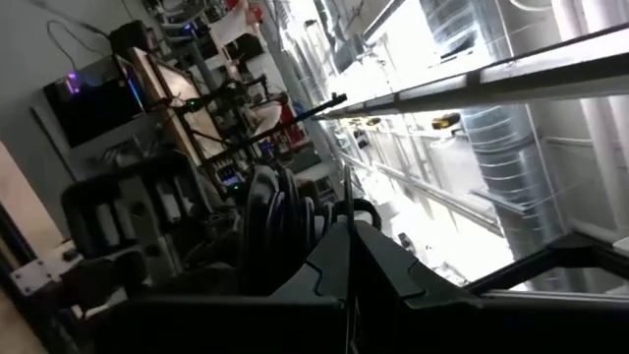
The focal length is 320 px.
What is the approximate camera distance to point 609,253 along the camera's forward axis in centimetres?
59.0

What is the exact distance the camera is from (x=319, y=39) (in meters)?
5.105

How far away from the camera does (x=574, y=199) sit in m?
2.308

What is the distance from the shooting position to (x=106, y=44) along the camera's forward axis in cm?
313.7

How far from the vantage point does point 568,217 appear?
7.799 feet

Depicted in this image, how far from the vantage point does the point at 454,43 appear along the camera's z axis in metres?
2.279

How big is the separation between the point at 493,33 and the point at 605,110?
2.618ft

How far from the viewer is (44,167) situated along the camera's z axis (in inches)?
73.12

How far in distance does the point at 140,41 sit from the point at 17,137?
5.665 feet

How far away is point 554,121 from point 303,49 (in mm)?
3868

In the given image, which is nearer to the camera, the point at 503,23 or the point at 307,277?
the point at 307,277

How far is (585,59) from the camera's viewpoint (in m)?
1.034

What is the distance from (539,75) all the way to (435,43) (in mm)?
1330

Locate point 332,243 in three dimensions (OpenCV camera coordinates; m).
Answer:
(0.004, 0.017, 0.084)

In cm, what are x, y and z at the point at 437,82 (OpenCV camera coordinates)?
(81.5, -65.5, 212.9)

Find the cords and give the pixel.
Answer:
(267, 210)

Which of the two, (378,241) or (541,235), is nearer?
(378,241)
